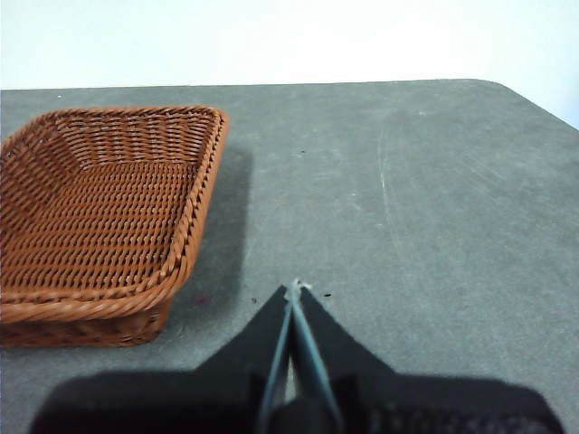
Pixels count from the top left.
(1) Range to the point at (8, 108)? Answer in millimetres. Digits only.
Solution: 618
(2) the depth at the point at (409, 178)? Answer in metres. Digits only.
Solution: 0.437
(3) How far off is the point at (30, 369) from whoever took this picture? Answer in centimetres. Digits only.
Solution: 24.5
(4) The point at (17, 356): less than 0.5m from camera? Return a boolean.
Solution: true
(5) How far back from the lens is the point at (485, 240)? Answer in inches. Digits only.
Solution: 13.7
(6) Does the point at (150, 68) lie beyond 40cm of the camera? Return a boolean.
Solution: true
